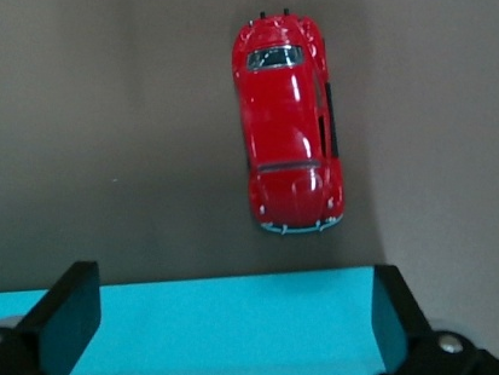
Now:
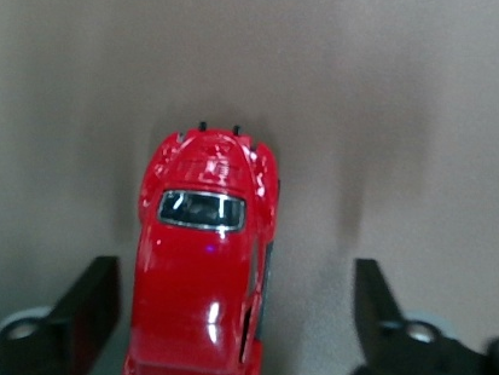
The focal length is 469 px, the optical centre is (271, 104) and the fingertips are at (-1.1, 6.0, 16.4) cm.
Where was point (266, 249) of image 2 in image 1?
[325, 86]
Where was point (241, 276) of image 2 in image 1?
[309, 93]
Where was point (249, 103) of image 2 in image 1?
out of view
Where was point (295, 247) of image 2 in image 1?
[347, 81]
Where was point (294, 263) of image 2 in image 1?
[349, 93]
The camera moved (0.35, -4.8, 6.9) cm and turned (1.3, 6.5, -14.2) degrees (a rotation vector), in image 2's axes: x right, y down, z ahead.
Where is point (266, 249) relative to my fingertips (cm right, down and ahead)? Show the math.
Same point in image 1: (325, 86)
Lens distortion: small
Without the rotation = (325, 86) rotated by (-1.3, -6.5, 14.2) degrees = (274, 104)
Disparity in y = 104 − 249 = -145 px
Pixels from centre = 104 − 104 = 0 px
Depth = (focal length × move down − pixels from centre × move ahead) / disparity = (469 × (-4.8) − 0 × 6.9) / (-145) = (-2251.2 − 0) / (-145) = -2251.2 / (-145) = 15.5 cm
Right of the camera = (x − centre x) × depth / focal length = (266 − 271) × 15.5 / 469 = -0.2 cm
Down from the camera = (y − centre y) × depth / focal length = (249 − 104) × 15.5 / 469 = 4.8 cm
From the fingertips = (right, down, depth) − fingertips = (-0.2, 4.8, 15.5) − (-1.1, 6.0, 16.4) = (0.9, -1.2, -0.9) cm
Would the fingertips close on that exact spot? maybe
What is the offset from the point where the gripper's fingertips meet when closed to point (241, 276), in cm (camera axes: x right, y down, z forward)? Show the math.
Same point in image 1: (309, 93)
Lens distortion: small
Without the rotation = (309, 93) rotated by (-1.3, -6.5, 14.2) degrees = (256, 107)
Disparity in y = 107 − 276 = -169 px
Pixels from centre = 107 − 104 = 3 px
Depth = (focal length × move down − pixels from centre × move ahead) / disparity = (469 × (-4.8) − 3 × 6.9) / (-169) = (-2251.2 − 20.7) / (-169) = -2271.9 / (-169) = 13.4 cm
Right of the camera = (x − centre x) × depth / focal length = (241 − 271) × 13.4 / 469 = -0.9 cm
Down from the camera = (y − centre y) × depth / focal length = (276 − 104) × 13.4 / 469 = 4.9 cm
From the fingertips = (right, down, depth) − fingertips = (-0.9, 4.9, 13.4) − (-1.1, 6.0, 16.4) = (0.2, -1.1, -3.0) cm
Would the fingertips close on that exact spot? maybe
